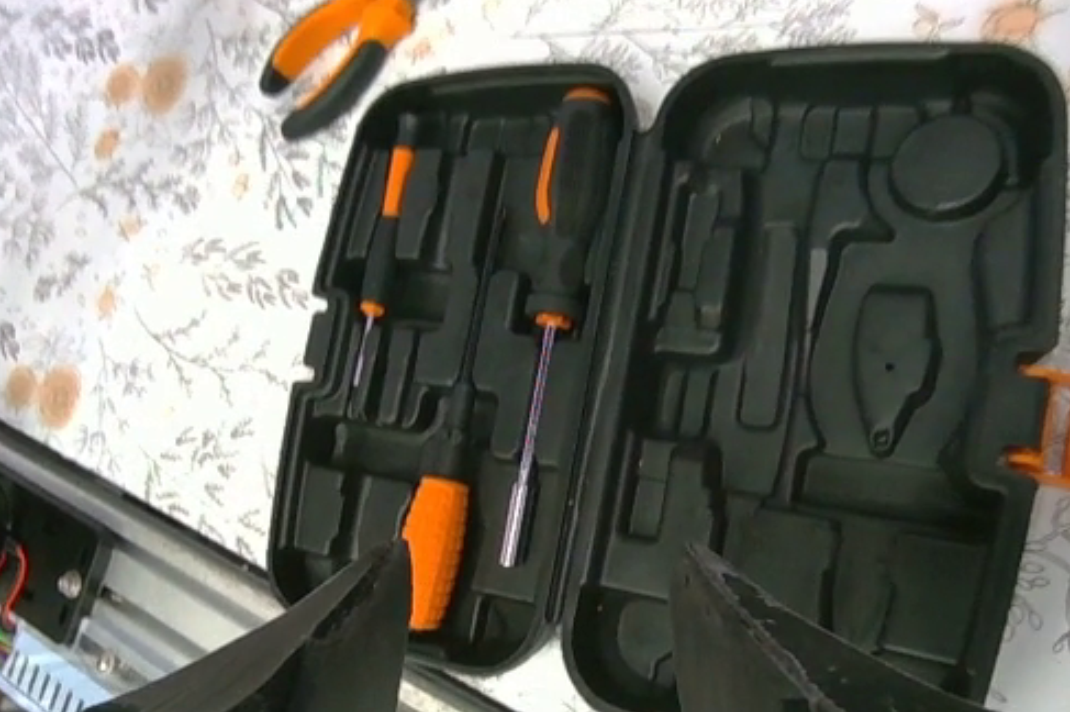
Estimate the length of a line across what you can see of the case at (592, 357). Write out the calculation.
Physical size ~ 29.1 cm
Opposite edges: (318, 321), (1041, 416)
Apparent size = sqrt((1041 - 318)**2 + (416 - 321)**2) = 729 px
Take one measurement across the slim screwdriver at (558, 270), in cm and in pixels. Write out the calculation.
Physical size ~ 19.7 cm
Opposite edges: (509, 564), (589, 88)
Apparent size = sqrt((589 - 509)**2 + (564 - 88)**2) = 483 px
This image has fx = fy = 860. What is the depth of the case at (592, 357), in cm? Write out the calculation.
Depth = focal length * physical size / apparent size = 860 * 29.1 / 729 = 34.3 cm
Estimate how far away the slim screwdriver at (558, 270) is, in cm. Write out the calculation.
Depth = focal length * physical size / apparent size = 860 * 19.7 / 483 = 35.1 cm
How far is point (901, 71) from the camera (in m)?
0.303
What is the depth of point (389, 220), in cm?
39.5
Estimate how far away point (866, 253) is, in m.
0.314
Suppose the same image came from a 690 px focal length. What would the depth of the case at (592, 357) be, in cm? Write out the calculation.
Depth = focal length * physical size / apparent size = 690 * 29.1 / 729 = 27.5 cm
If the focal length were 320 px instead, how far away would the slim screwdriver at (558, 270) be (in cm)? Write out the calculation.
Depth = focal length * physical size / apparent size = 320 * 19.7 / 483 = 13.1 cm
